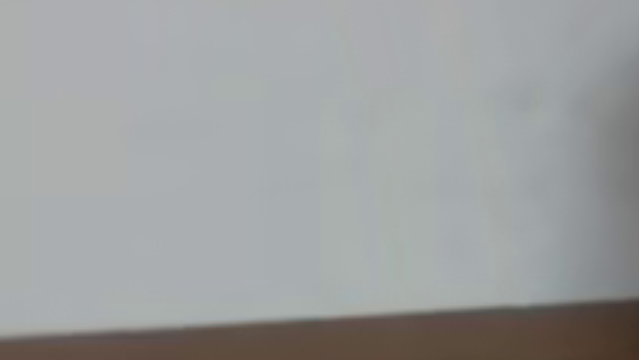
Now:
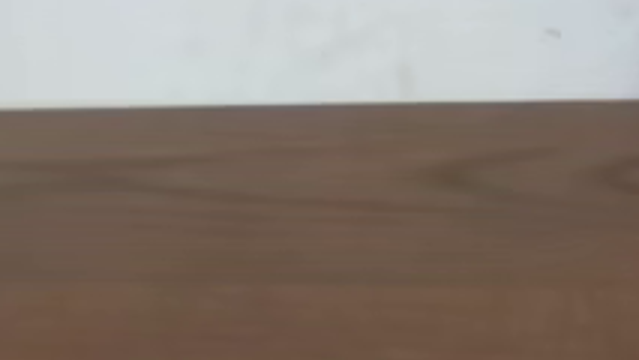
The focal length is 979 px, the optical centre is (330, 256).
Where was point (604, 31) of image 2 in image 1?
[503, 247]
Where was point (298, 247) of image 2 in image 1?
out of view
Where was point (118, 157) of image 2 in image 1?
out of view
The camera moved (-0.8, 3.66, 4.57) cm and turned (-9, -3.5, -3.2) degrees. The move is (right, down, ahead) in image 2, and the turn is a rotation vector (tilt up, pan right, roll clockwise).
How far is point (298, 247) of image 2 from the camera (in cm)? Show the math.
Match in image 1: out of view, so can't triangulate
Estimated depth ~ 47.8 cm
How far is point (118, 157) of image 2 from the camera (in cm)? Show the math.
Match in image 1: out of view, so can't triangulate
Estimated depth ~ 58.4 cm
